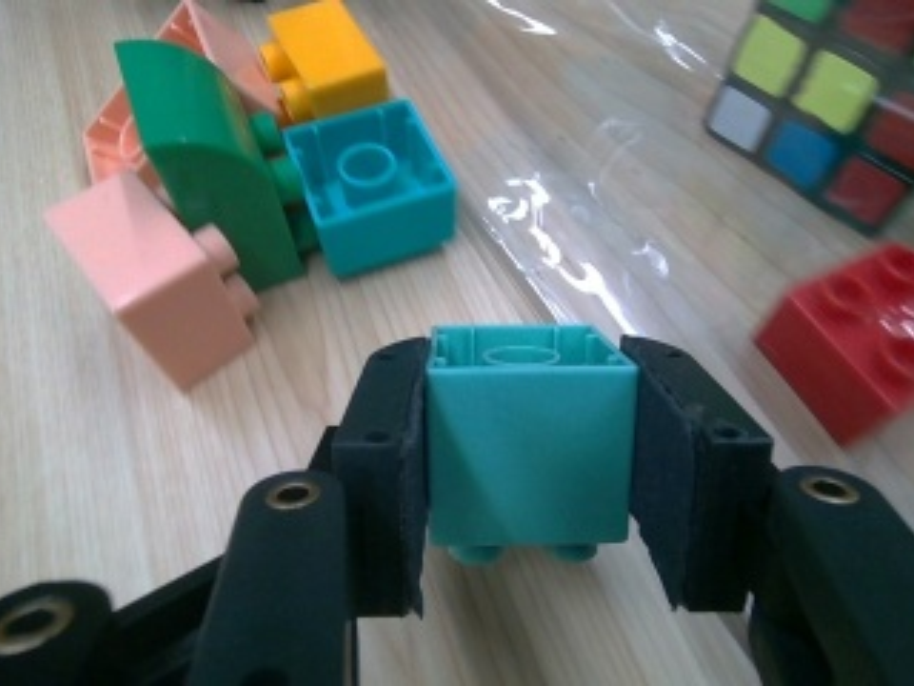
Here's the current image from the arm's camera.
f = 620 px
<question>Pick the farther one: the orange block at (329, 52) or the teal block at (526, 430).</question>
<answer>orange block</answer>
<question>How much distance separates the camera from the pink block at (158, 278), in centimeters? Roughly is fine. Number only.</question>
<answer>11</answer>
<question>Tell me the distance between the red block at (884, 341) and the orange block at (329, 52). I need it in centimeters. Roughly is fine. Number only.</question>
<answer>13</answer>
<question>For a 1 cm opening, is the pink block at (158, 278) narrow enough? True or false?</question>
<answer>False.</answer>
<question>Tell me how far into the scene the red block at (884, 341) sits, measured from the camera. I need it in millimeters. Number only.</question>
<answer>119</answer>
